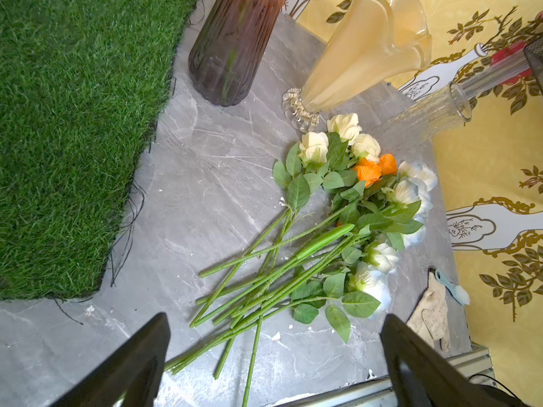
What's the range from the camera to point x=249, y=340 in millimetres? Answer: 319 mm
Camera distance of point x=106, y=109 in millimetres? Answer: 281 mm
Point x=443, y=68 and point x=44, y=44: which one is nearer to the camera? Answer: Point x=44, y=44
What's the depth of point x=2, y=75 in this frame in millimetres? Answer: 238 mm
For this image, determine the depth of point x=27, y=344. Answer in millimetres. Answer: 218 mm
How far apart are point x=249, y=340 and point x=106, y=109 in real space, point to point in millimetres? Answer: 338 mm
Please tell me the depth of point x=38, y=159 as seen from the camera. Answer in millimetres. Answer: 240 mm
